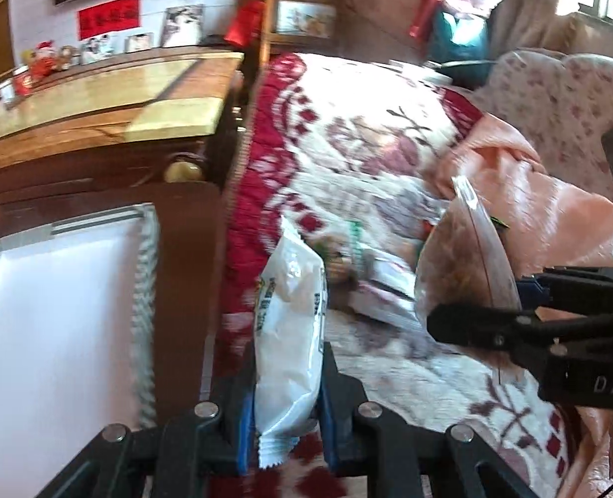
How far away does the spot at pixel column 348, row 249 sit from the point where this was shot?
about 10.7 inches
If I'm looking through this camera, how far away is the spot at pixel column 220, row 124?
about 25.1 inches
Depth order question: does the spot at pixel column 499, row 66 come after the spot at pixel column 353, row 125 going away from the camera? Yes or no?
yes
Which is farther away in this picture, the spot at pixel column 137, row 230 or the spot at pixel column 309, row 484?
the spot at pixel column 137, row 230
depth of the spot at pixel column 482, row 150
about 18.5 inches
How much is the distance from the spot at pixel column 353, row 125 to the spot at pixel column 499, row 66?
about 23.4 inches
